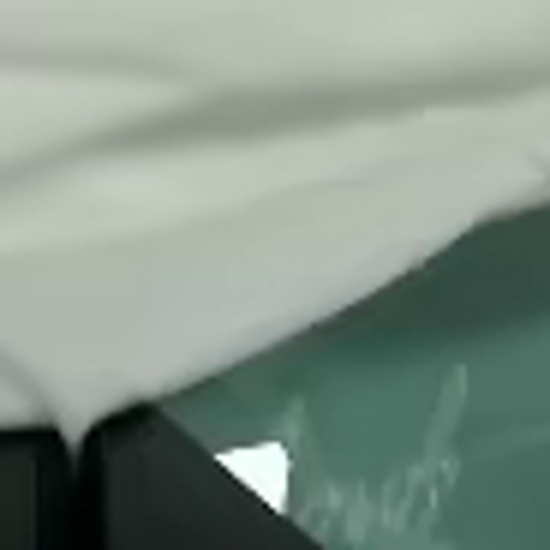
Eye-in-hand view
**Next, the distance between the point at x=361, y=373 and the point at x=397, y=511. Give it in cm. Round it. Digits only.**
5

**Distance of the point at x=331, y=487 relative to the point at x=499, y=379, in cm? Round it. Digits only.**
7

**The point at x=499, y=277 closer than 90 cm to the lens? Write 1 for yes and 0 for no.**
1

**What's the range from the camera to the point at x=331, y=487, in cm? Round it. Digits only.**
38

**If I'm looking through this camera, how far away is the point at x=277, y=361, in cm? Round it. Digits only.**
35

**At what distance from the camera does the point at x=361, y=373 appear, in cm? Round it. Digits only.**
38

